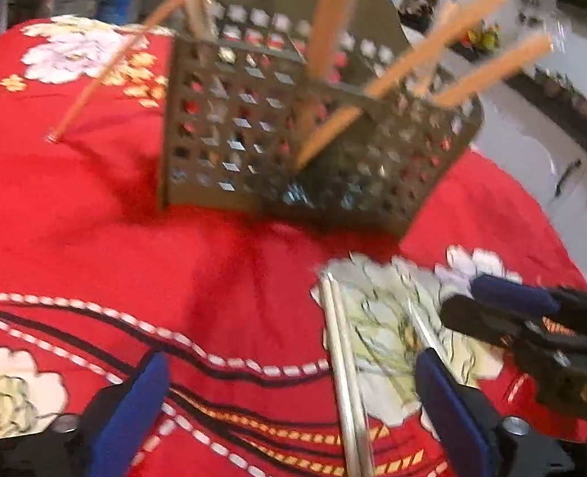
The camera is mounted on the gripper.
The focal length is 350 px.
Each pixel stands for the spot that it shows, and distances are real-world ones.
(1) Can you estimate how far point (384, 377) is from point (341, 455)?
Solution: My estimate is 47 millimetres.
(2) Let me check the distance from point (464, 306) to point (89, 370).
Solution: roughly 173 millimetres
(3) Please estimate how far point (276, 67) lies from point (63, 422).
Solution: Somewhere around 162 millimetres.
